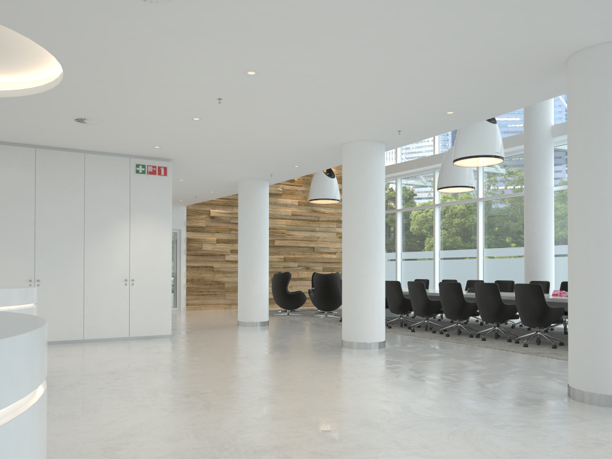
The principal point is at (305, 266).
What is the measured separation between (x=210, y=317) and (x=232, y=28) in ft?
31.9

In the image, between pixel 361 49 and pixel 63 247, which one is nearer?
pixel 361 49

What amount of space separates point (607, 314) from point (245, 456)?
3.27 m

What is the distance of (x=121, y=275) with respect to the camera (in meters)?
8.79

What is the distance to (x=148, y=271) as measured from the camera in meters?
9.00

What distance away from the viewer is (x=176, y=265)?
15615 millimetres

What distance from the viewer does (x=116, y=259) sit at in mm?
8745

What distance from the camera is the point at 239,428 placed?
3842 millimetres

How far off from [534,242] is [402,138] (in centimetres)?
616

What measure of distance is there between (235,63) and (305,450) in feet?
11.6

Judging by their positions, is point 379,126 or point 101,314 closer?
point 379,126

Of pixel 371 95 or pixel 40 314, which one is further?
pixel 40 314

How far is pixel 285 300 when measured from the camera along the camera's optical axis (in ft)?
44.8

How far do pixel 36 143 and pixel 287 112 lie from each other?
4217 millimetres

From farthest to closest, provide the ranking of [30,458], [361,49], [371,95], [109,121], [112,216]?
[112,216], [109,121], [371,95], [361,49], [30,458]

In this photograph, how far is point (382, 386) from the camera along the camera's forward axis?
5.28m

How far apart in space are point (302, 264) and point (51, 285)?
33.2ft

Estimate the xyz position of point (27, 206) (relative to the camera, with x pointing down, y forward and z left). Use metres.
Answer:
(-0.92, 8.13, 4.27)

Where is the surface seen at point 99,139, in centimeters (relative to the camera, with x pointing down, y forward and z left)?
(-188, 786, 306)

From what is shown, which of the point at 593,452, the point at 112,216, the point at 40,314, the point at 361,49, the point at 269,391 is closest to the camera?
the point at 593,452

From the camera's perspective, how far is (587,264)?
4605 mm

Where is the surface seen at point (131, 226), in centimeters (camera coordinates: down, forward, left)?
(-67, 887, 292)

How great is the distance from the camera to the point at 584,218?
4.64 meters
